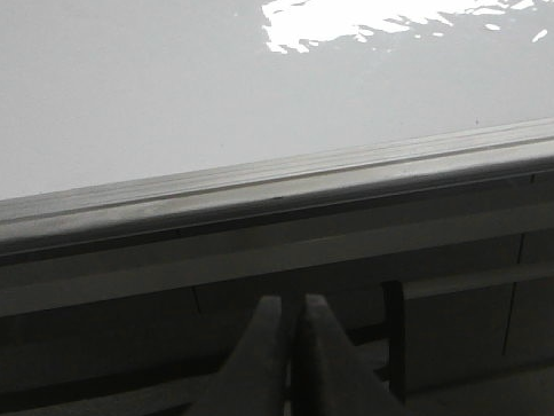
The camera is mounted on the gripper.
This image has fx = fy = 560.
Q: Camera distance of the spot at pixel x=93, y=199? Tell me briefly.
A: The depth of the spot at pixel x=93, y=199 is 23.8 cm.
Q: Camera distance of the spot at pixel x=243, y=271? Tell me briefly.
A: The depth of the spot at pixel x=243, y=271 is 28.2 cm.
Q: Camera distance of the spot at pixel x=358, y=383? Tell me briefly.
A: The depth of the spot at pixel x=358, y=383 is 8.2 cm.
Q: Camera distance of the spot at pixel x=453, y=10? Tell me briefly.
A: The depth of the spot at pixel x=453, y=10 is 25.2 cm.
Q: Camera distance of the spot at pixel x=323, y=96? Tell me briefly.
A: The depth of the spot at pixel x=323, y=96 is 24.7 cm.
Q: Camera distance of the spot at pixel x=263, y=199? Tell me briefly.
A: The depth of the spot at pixel x=263, y=199 is 23.5 cm.
